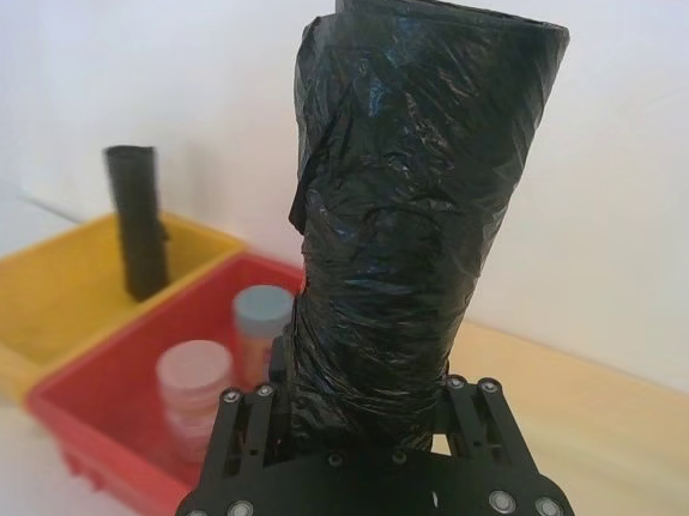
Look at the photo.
**Which one is less deep in the scene, the spot at (640, 65) or the roll @ (411, 202)? Tell me briefly.**
The roll @ (411, 202) is closer.

**Which one is less deep in the scene, the spot at (472, 505) or the spot at (197, 122)? Tell me briefly.**
The spot at (472, 505) is closer.

**Which one is less deep in the scene, the spot at (330, 485) or the spot at (273, 229)? Tell me briefly.**
The spot at (330, 485) is closer.

**If I'm looking through this camera, how far away is the spot at (336, 467)? Roughly is fine. Tell me briefly.**
Around 113 millimetres.

**I want to know how far the spot at (336, 467) is from the roll @ (411, 202). Roughly is fine. Tell me briefly.**
Best guess: 66 millimetres.

**please estimate depth for the spot at (343, 307)
Roughly is fine. Tell me briefly.**
Estimated at 113 millimetres.

**Quick check: how far is the spot at (472, 505) from the spot at (330, 485)? Roughly is fine. Tell me briefly.**
Looks like 32 millimetres.

